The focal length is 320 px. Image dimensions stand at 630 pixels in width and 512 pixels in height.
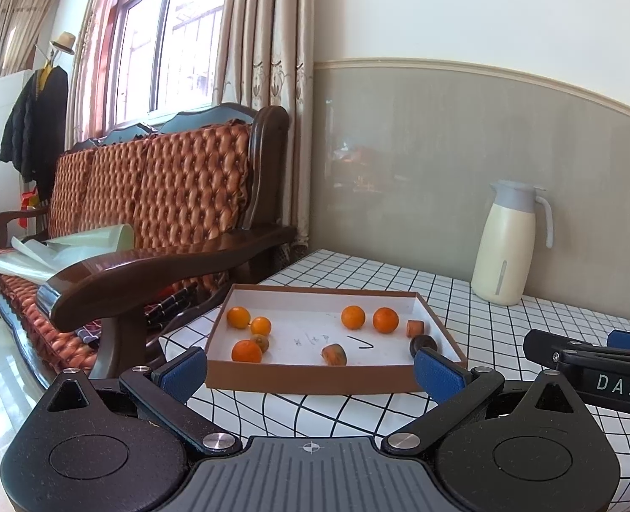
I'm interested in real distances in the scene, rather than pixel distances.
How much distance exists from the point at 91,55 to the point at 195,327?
1.93m

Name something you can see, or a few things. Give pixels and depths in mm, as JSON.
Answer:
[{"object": "cream thermos jug", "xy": [508, 244], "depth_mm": 588}, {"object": "shallow brown cardboard box", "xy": [312, 381], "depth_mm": 352}, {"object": "checked tablecloth", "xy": [472, 303], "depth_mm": 628}]

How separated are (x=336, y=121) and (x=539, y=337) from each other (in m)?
0.82

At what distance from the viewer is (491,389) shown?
76 mm

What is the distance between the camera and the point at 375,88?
767 mm

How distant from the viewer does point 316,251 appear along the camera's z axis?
89.2cm

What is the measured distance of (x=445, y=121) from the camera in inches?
27.97

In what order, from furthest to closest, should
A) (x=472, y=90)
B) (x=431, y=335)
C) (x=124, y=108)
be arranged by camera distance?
(x=124, y=108) → (x=472, y=90) → (x=431, y=335)

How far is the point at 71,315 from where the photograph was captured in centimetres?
33.3

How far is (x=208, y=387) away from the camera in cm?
35.3

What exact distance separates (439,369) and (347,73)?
2.898 feet

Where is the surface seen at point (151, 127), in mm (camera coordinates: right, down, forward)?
(-630, -508, 1039)

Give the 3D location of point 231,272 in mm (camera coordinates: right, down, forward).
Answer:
(-216, 42, 799)

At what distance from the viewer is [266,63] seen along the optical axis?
803 mm

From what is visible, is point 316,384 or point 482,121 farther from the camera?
point 482,121

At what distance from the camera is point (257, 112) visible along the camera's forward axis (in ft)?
2.71

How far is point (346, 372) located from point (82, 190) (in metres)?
1.54

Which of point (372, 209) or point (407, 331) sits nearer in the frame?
point (407, 331)
